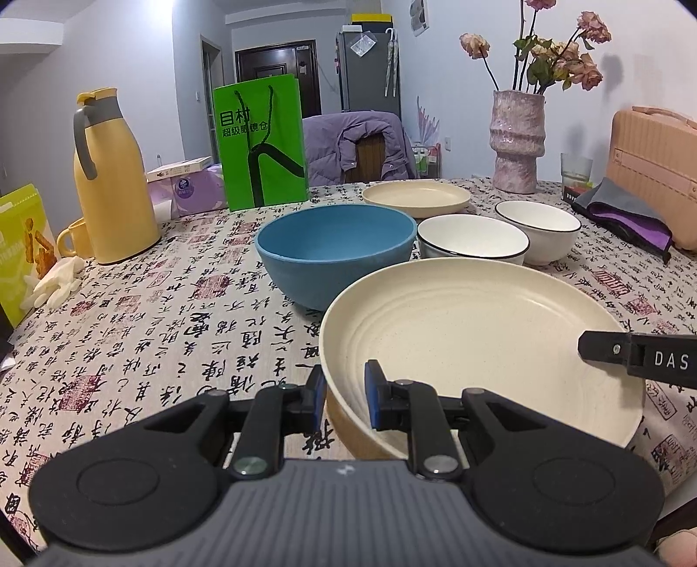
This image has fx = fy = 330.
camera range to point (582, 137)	29.3 in
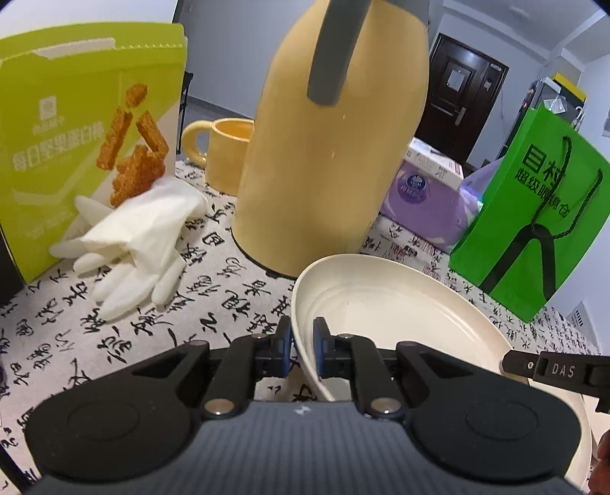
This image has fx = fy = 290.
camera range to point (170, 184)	10.8 in
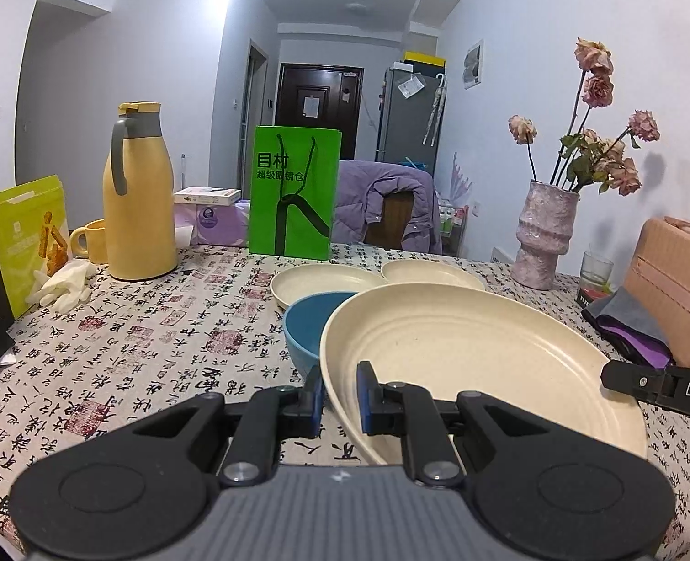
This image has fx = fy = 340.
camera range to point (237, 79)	115.7 in
